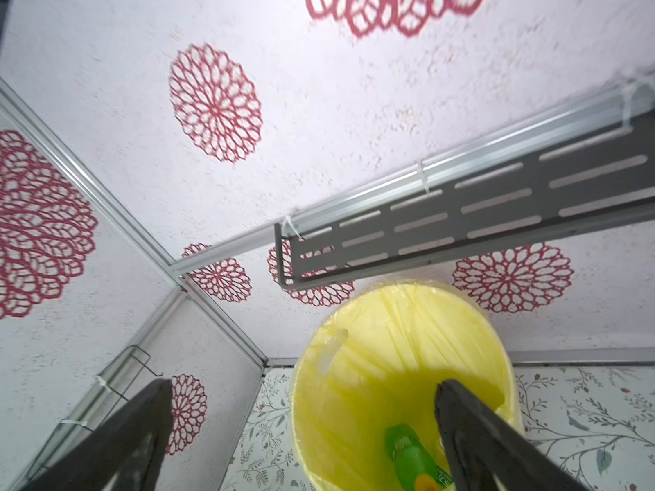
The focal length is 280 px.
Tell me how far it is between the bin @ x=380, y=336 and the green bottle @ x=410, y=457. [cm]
17.9 cm.

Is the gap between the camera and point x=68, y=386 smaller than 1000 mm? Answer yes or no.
Yes.

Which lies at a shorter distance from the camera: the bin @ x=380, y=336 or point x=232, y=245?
The bin @ x=380, y=336.

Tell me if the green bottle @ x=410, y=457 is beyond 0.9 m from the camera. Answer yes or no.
No.

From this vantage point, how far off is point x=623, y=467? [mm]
408 mm.

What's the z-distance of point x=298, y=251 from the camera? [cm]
51.1 cm.

